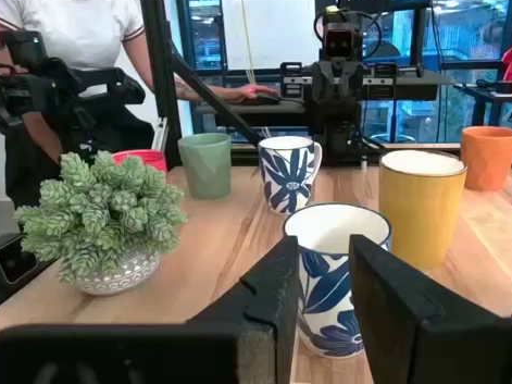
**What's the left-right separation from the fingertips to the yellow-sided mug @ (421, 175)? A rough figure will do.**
Centering the tool tip on the yellow-sided mug @ (421, 175) calls for a sideways translation of 5 inches right.

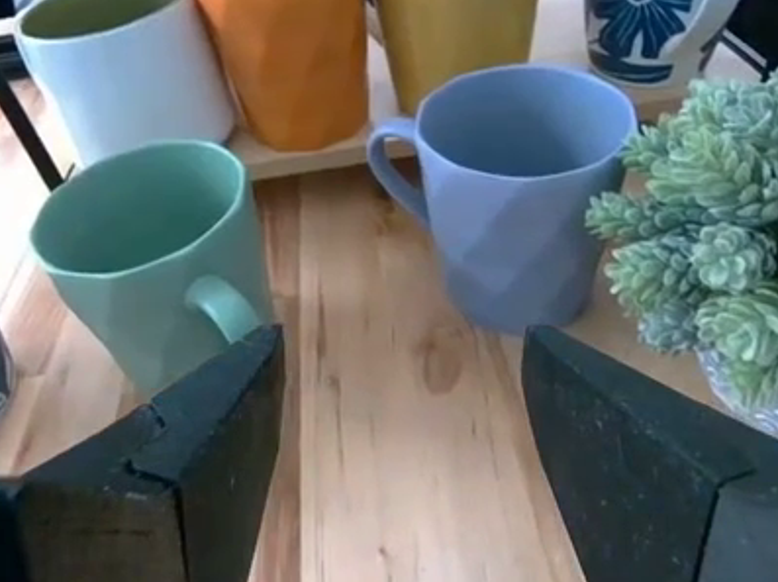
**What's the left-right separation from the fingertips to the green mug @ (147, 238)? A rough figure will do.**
Centering the tool tip on the green mug @ (147, 238) calls for a sideways translation of 4 inches left.

